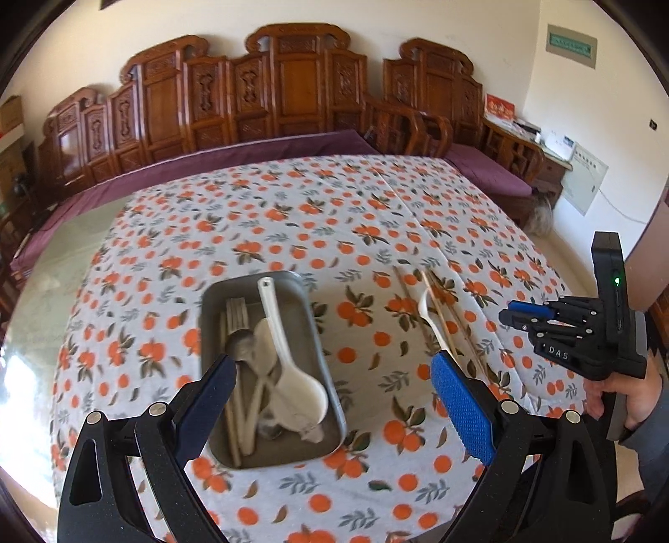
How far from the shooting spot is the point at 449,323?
0.325 metres

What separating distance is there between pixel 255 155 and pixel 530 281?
103.5cm

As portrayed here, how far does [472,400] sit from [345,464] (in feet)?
0.638

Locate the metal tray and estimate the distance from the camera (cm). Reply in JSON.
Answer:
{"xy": [209, 334], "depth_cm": 26.0}

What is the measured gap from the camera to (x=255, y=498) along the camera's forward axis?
0.579ft

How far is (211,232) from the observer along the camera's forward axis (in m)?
0.424

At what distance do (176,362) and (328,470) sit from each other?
0.710 feet

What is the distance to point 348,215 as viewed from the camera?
47.2cm

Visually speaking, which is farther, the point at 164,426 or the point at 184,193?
the point at 184,193

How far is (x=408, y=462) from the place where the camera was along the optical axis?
0.686ft

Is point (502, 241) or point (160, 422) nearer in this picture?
point (160, 422)

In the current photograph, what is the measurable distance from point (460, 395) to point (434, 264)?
344 mm

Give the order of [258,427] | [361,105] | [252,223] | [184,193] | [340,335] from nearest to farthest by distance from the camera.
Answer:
[258,427]
[340,335]
[252,223]
[184,193]
[361,105]

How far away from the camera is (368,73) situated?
1022 millimetres

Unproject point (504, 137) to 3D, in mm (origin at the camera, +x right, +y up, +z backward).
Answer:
(983, 849, -1064)

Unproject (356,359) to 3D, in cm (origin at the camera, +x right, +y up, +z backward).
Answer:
(2.6, -8.7, -28.8)

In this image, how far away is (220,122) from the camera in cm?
98.4

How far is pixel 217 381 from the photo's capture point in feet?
0.310
